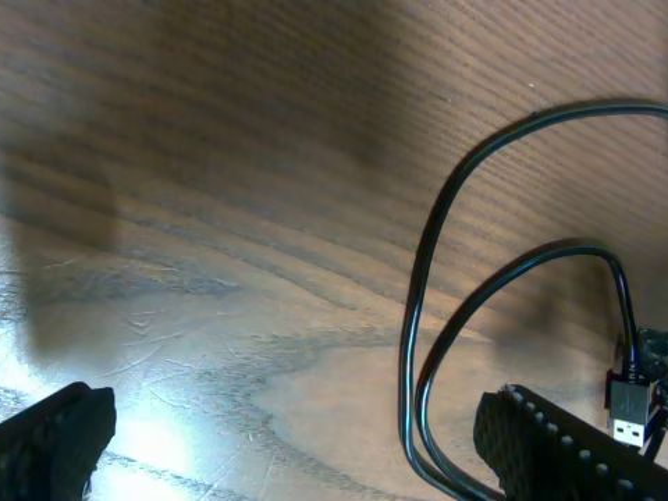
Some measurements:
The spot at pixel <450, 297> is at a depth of 178 mm.
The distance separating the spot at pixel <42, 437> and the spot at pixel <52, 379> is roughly 64 mm.
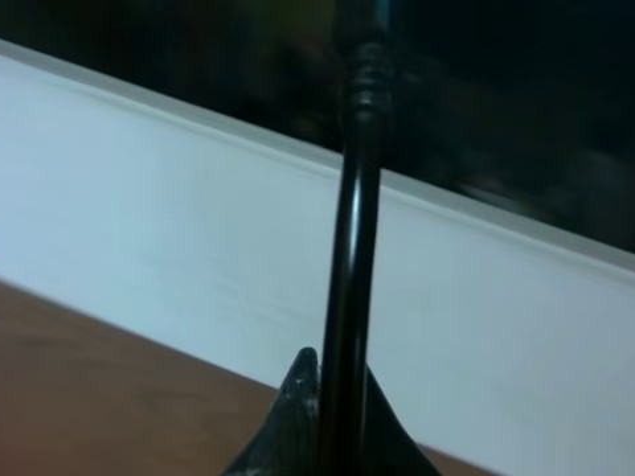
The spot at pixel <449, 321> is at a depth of 600 mm.
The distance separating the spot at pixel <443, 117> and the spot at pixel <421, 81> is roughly 54 mm.
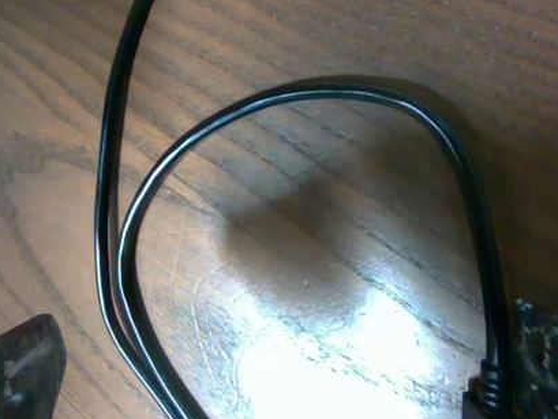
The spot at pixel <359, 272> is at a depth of 113 mm.
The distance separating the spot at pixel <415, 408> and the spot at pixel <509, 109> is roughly 74 mm.
